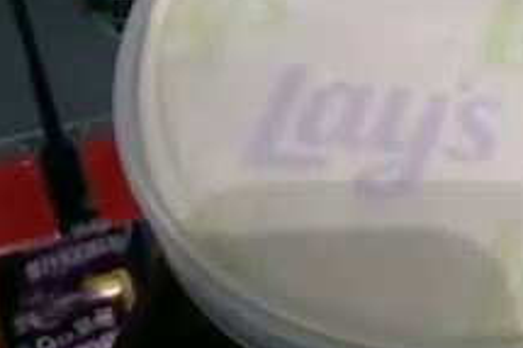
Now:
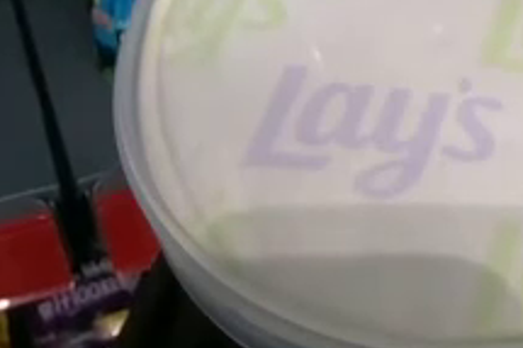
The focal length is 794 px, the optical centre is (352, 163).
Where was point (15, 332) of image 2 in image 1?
[2, 290]
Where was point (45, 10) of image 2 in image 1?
out of view
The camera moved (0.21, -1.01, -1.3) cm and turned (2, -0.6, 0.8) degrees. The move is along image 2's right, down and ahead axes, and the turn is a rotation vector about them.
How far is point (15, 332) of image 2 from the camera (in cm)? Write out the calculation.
In image 1: (2, 290)
Lens distortion: small
With the camera's turn undone = (2, 290) rotated by (-2, 0.6, -0.8) degrees = (12, 323)
Disparity in y = 323 - 332 = -9 px, too small to triangulate
Estimated depth ≈ 70.9 cm
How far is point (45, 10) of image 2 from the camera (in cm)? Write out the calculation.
In image 1: out of view, so can't triangulate
Estimated depth ≈ 41.3 cm
